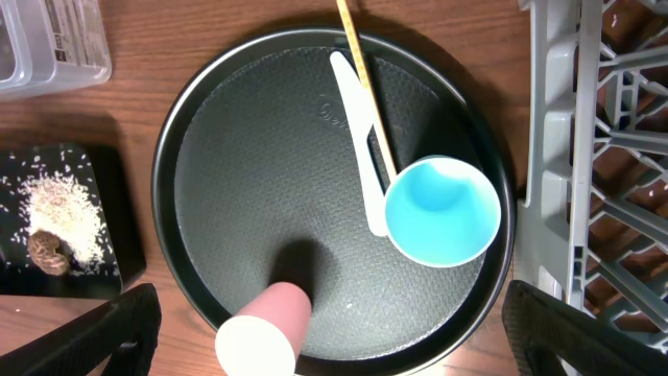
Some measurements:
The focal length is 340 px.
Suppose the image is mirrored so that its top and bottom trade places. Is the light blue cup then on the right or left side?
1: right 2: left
1
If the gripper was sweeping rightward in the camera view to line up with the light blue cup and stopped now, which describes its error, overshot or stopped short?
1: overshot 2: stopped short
2
